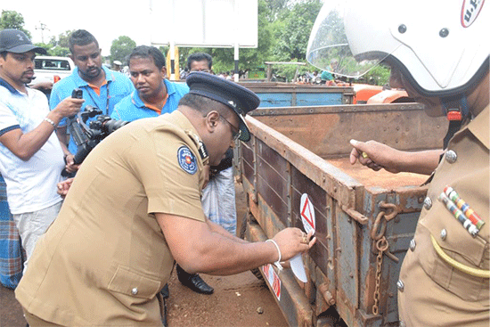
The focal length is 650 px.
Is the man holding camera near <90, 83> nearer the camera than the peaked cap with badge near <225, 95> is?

No

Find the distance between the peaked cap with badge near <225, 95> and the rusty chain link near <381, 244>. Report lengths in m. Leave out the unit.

0.76

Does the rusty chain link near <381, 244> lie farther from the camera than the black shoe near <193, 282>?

No

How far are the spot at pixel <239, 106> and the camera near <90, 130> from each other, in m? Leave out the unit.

0.91

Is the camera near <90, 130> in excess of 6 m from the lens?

No

